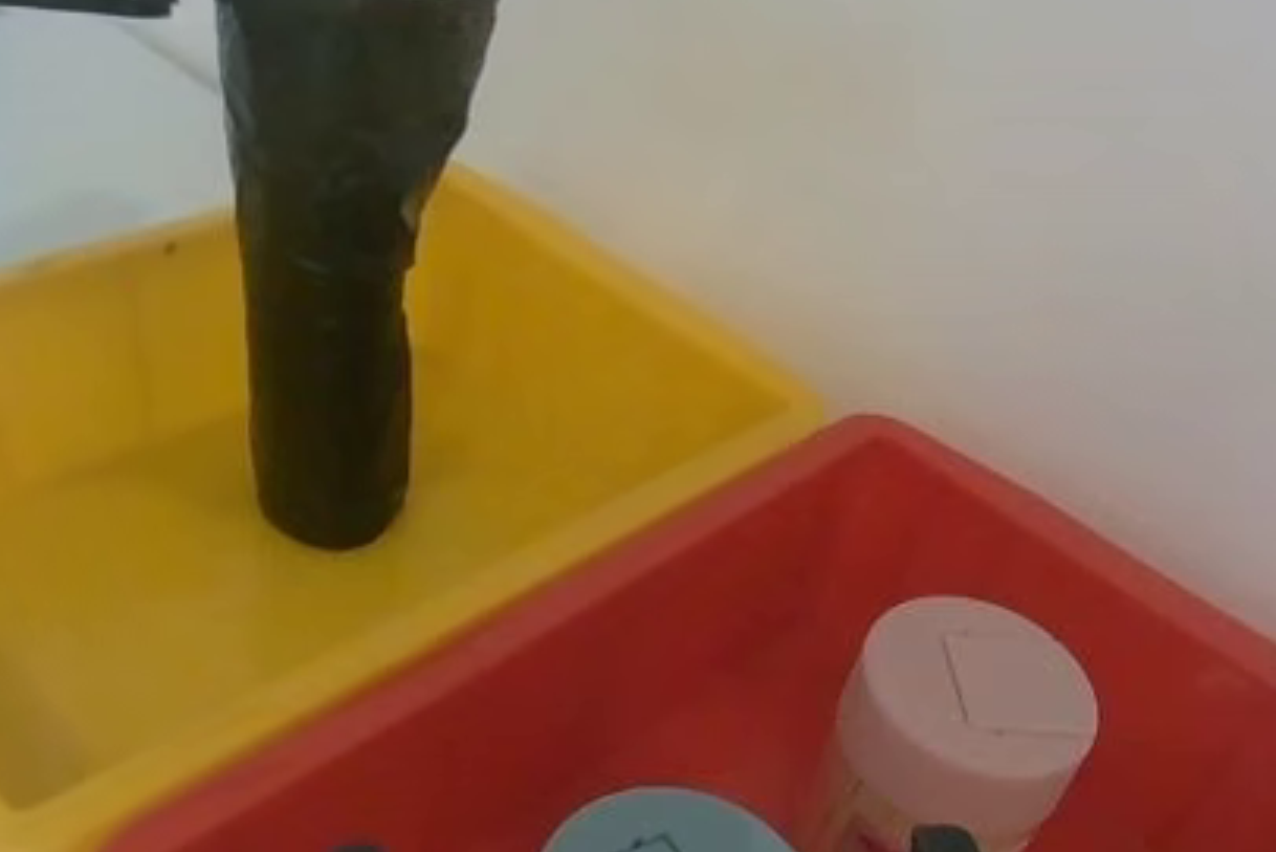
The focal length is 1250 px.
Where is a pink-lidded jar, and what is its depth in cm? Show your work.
Position in the image: (963, 718)
Edges: (831, 743), (1033, 830)
Size in the image = sqrt((1033 - 831)**2 + (830 - 743)**2) = 220 px
Real size ~ 4.4 cm
Depth = focal length * real size / size in the image = 1250 * 4.4 / 220 = 25.0 cm
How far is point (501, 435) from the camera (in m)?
0.425
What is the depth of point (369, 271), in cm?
31.3
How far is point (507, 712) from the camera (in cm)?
27.3
